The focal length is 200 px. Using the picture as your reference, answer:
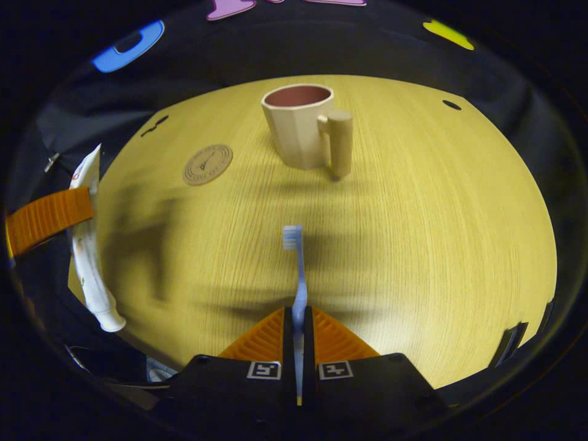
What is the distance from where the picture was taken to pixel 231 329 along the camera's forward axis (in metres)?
0.16

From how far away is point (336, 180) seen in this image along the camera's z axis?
0.707ft

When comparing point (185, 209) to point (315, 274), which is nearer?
point (315, 274)

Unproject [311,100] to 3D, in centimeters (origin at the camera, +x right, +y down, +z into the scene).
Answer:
(2.0, -16.0, 19.1)

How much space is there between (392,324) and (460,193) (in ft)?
0.64

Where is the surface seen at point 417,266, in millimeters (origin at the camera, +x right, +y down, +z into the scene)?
(117, 48, 156)

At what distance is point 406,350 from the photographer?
0.12 metres

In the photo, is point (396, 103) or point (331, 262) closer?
point (331, 262)

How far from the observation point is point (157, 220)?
23.9cm

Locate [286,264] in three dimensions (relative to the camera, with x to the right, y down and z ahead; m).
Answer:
(-0.007, 0.047, 0.180)

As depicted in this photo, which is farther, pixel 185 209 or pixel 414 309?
pixel 185 209

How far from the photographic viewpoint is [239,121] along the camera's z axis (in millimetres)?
318

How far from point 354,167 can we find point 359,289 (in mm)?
156

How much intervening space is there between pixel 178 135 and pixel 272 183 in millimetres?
318

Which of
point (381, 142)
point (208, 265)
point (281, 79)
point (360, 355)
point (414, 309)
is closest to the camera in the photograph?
point (360, 355)

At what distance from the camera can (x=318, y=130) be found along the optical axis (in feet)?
0.57

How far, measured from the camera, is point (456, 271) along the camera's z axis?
5.61 inches

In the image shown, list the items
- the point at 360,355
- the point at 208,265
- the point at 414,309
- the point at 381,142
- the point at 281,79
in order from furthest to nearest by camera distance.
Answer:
the point at 281,79 > the point at 381,142 > the point at 208,265 > the point at 414,309 > the point at 360,355

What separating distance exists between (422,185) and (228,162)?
0.26 m

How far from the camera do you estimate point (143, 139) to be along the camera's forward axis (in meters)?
0.42

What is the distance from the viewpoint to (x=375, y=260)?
0.17m

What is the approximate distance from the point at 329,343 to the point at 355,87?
0.50 m

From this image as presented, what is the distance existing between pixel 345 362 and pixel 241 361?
0.05 m
